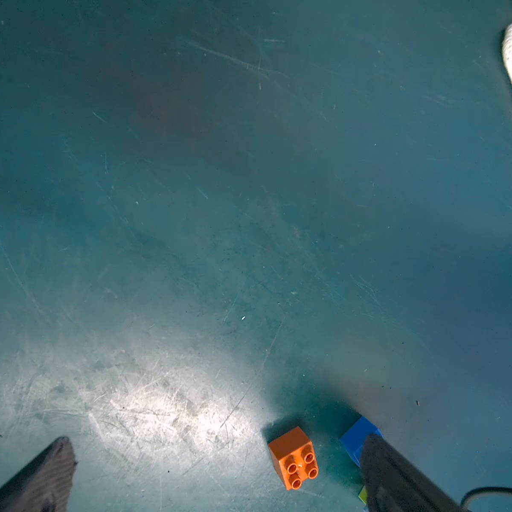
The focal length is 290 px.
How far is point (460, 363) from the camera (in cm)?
30.2
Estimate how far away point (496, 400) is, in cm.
33.6
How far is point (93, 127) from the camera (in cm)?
16.3
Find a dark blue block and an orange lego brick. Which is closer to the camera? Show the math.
Dark blue block: at (354, 438), depth: about 26.0 cm
Orange lego brick: at (294, 463), depth: about 22.9 cm
Depths: 22.9 < 26.0
Closer to the camera: orange lego brick
